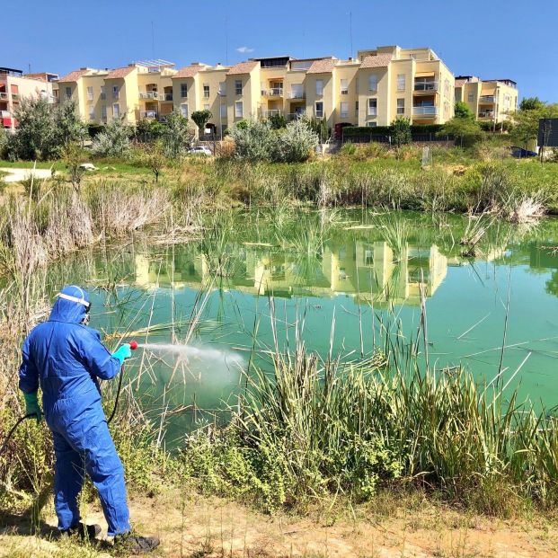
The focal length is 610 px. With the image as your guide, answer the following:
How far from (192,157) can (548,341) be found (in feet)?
79.8

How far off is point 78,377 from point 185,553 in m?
1.11

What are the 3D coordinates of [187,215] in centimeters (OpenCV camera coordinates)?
(-239, -167, 1595)

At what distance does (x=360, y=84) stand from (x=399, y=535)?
171 feet

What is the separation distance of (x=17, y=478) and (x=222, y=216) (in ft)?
43.7

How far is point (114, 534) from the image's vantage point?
322 centimetres

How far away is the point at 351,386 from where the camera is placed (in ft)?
15.1

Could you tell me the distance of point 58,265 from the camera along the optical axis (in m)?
11.5

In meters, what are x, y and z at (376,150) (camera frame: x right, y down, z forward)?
(5.43, -7.19, 34.19)

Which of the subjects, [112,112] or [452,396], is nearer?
[452,396]

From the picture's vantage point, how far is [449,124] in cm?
4328

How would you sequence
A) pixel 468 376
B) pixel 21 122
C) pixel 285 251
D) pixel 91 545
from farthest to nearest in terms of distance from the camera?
pixel 21 122
pixel 285 251
pixel 468 376
pixel 91 545

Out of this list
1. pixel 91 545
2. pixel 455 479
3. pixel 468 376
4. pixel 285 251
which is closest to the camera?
pixel 91 545

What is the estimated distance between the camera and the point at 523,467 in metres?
4.03

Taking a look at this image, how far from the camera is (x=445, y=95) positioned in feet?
181

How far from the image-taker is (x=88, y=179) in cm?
2184

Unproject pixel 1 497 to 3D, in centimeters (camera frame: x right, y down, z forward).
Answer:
(-166, 131, 366)

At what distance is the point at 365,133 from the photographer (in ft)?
158

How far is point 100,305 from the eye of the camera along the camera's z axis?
28.8 ft

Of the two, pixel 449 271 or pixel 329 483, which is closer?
pixel 329 483

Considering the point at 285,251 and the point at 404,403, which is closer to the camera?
the point at 404,403

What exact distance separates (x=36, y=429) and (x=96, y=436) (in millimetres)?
971

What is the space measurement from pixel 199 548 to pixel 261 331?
4.53 meters
